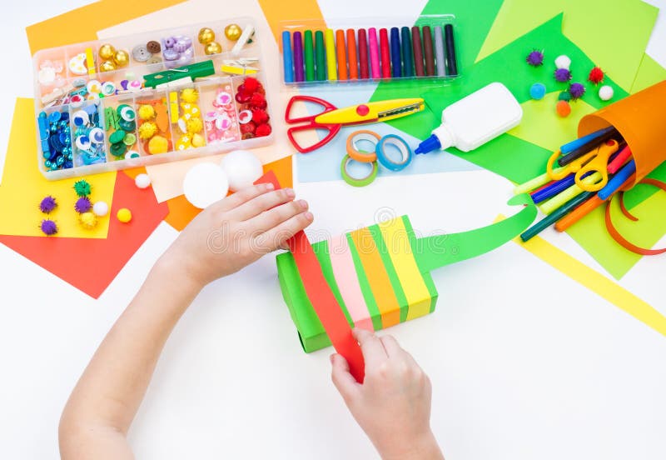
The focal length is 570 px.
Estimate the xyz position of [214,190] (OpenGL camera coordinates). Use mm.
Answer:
(-173, 58, -832)

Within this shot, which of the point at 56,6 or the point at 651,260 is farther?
the point at 56,6

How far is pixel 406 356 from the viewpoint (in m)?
0.65

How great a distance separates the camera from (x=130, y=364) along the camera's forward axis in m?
0.70

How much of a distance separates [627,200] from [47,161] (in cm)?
88

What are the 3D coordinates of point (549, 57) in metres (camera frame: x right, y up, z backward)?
(0.36, 0.29, -0.95)

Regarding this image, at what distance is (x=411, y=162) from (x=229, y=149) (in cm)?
28

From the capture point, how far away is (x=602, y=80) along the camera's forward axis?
93 cm

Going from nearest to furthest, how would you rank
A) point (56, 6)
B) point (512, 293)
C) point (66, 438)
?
point (66, 438)
point (512, 293)
point (56, 6)

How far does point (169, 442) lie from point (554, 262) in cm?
58

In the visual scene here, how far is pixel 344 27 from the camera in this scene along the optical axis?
3.20ft

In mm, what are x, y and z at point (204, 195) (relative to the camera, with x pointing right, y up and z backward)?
(-187, 50, -831)

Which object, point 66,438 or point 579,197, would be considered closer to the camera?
point 66,438

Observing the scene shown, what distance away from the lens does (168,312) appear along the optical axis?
73 centimetres

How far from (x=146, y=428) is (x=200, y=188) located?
33 centimetres

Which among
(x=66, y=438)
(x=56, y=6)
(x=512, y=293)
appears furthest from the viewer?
(x=56, y=6)

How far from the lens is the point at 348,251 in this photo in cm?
74

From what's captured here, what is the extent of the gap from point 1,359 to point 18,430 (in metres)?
0.10

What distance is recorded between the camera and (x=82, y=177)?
878mm

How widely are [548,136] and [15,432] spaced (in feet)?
2.85

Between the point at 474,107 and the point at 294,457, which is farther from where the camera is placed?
the point at 474,107

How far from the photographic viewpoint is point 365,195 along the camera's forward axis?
0.86 m

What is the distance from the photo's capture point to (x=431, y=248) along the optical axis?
0.76 meters
